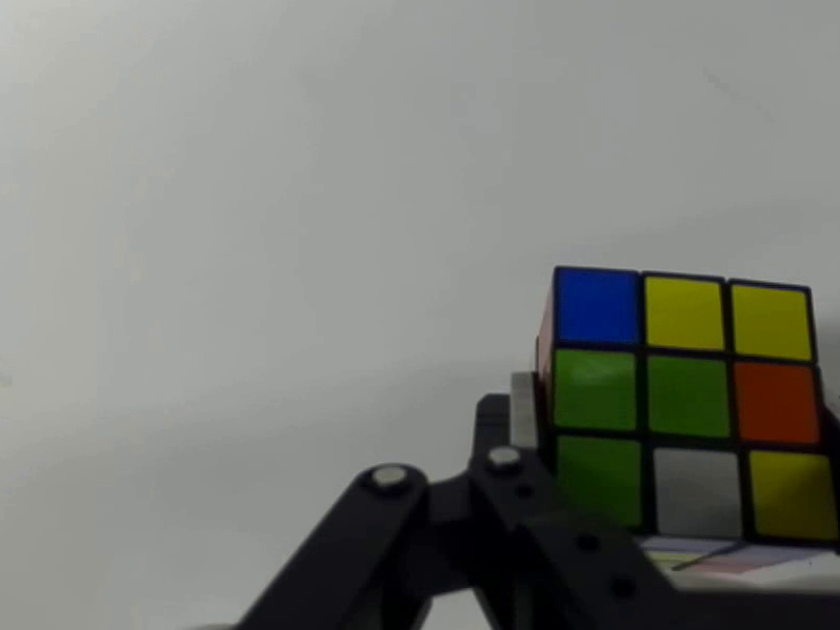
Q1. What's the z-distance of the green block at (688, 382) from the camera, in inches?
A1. 5.9 inches

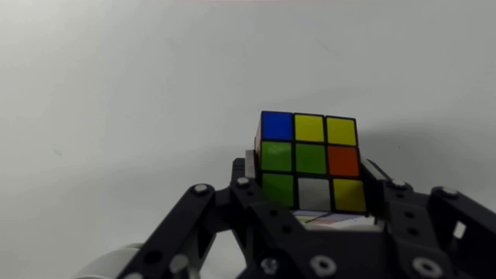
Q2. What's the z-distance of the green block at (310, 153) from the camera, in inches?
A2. 5.9 inches

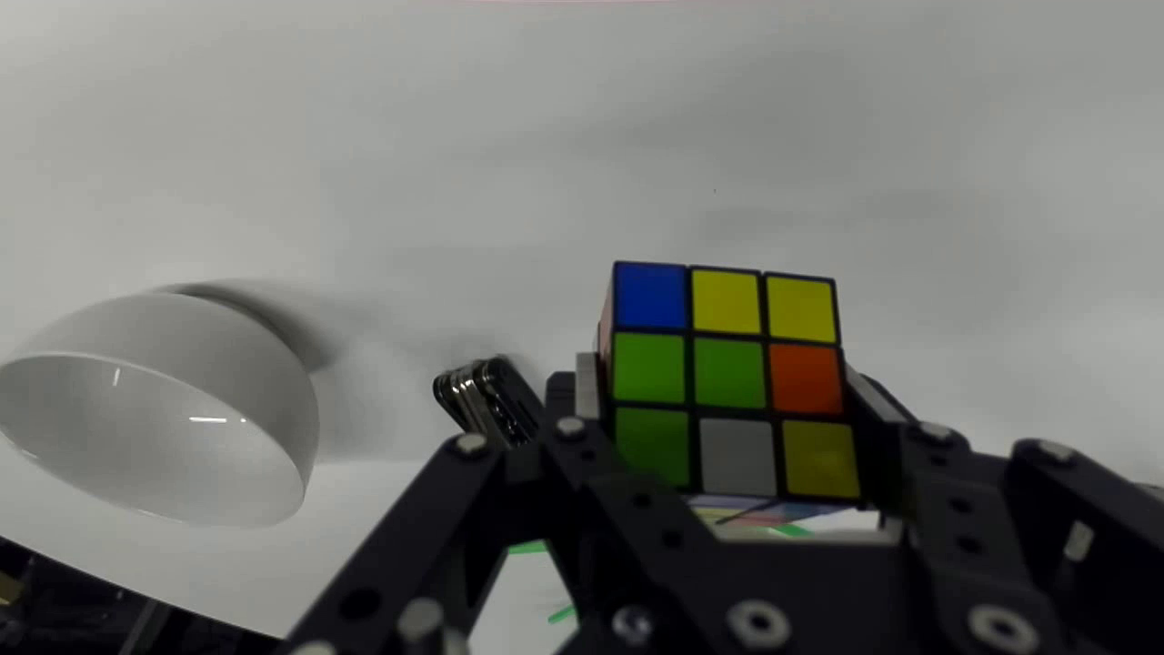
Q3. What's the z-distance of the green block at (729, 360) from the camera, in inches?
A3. 5.9 inches

